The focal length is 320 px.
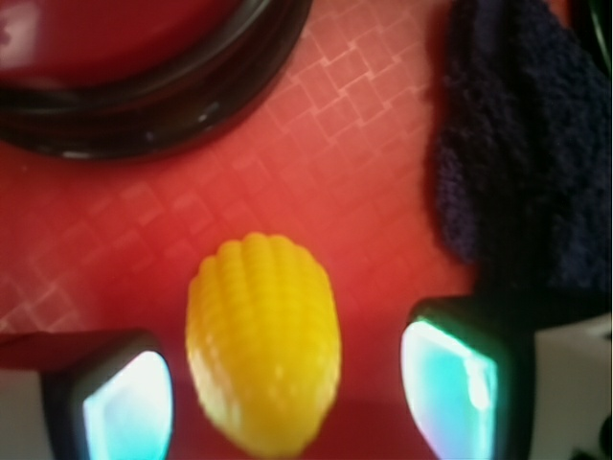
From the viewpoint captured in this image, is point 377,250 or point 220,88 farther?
point 377,250

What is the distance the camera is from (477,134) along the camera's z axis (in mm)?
70

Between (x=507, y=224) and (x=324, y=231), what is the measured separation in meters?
0.04

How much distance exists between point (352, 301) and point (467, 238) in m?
0.03

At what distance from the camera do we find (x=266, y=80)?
2.50 inches

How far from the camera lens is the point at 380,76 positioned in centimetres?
7.6

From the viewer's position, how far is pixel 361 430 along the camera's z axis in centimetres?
8.5

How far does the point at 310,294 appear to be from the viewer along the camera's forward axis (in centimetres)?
5.3

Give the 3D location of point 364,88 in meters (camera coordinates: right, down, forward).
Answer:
(0.018, -0.036, 0.076)

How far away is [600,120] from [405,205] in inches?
1.95

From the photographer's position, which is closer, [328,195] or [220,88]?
[220,88]

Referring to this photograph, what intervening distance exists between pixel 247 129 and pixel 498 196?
0.06 m

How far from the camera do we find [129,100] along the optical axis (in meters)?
0.05

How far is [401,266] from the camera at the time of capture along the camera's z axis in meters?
0.08

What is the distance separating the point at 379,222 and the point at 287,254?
1.14 inches

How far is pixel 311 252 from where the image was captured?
0.257 ft

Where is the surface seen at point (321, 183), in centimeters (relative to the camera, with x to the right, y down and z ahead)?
(0.7, -1.2, 7.7)

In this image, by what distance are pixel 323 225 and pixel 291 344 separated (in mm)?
41

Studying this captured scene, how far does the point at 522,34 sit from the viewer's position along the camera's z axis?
0.200 ft

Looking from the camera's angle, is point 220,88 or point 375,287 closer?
point 220,88

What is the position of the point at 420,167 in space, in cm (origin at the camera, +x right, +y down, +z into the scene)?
(3.3, -1.7, 8.0)
